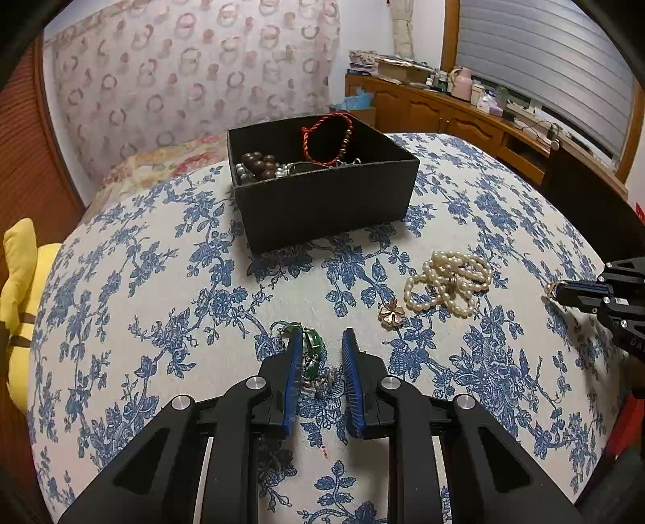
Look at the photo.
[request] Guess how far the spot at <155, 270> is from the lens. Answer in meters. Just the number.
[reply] 0.162
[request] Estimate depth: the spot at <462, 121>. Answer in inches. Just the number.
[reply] 40.8
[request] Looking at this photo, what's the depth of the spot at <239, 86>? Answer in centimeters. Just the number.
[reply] 142.9
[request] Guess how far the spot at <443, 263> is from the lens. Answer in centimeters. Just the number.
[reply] 16.1
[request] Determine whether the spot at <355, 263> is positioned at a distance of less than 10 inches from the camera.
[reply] yes
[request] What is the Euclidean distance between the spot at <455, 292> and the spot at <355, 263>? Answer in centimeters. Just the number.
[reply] 7.3
